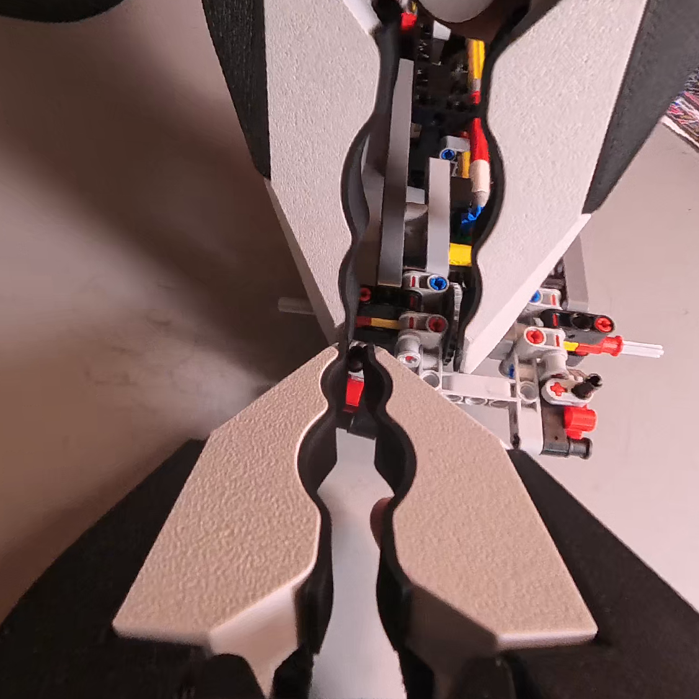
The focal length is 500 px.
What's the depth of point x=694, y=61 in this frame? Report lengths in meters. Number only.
0.096
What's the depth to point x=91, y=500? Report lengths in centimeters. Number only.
14.0
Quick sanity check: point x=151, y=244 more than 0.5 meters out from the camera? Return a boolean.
false
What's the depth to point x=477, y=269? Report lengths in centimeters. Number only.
13.0
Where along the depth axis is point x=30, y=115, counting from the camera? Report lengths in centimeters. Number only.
20.8
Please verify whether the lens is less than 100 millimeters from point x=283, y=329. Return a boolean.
false
